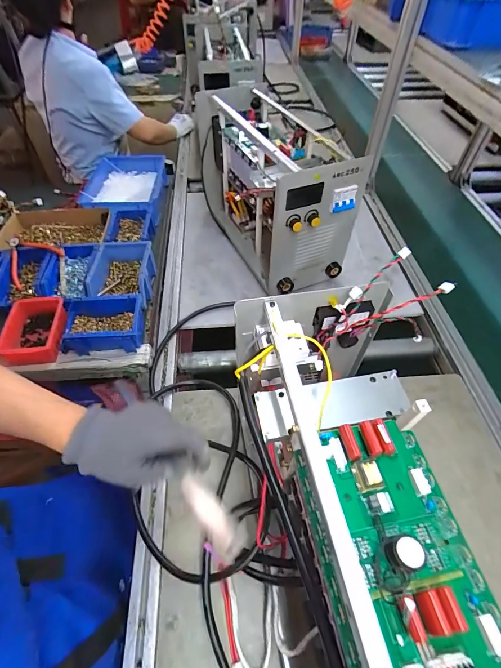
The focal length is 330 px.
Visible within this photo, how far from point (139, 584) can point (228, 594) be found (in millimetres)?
133

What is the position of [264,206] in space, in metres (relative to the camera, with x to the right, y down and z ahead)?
(0.032, -0.294, 0.766)

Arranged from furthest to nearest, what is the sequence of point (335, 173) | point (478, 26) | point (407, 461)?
point (478, 26) > point (335, 173) > point (407, 461)

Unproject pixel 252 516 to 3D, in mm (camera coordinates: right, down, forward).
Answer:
(3, 278, 507)

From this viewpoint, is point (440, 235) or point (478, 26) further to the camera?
point (440, 235)

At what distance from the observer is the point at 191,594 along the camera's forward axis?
1.551 ft

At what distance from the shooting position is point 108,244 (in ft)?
2.62

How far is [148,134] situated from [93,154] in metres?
0.21

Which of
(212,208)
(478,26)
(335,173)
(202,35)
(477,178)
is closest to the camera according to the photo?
(335,173)

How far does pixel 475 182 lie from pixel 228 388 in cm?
119.9

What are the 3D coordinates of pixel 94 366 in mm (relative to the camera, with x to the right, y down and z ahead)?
(-315, 65, 671)

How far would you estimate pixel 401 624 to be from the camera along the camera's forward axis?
25.9cm

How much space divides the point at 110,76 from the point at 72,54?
12.5 centimetres

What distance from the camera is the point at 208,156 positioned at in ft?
3.07

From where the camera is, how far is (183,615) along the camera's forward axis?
1.504 ft

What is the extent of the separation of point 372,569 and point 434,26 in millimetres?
1116

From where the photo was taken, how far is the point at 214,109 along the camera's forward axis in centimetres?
84.0

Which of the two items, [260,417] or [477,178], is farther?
[477,178]

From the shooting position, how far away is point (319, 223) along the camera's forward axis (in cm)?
65.8

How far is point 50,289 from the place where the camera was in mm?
743

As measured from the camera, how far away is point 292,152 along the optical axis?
72.0cm

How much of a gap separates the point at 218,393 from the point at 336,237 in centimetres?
43.0

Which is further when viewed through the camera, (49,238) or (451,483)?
(49,238)
